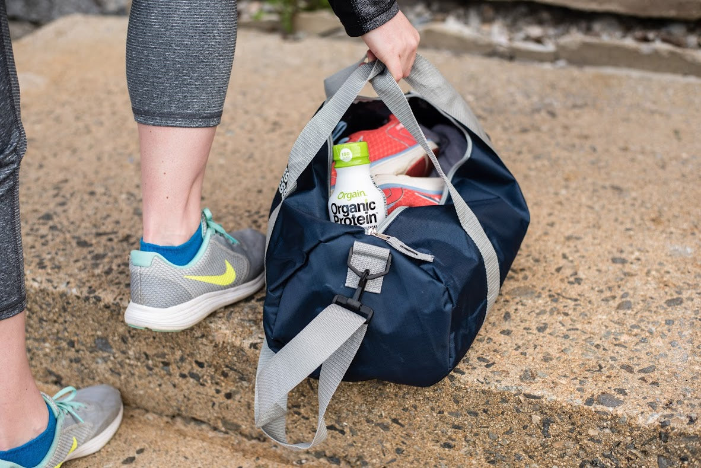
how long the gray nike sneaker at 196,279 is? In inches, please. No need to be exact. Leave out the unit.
10
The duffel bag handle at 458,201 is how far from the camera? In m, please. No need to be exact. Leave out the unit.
1.57
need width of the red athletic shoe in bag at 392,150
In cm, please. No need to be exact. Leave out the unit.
10
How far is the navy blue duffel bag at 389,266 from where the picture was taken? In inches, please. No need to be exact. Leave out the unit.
59
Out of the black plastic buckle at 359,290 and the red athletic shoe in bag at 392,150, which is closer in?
black plastic buckle
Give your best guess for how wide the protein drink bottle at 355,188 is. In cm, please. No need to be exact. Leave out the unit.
7
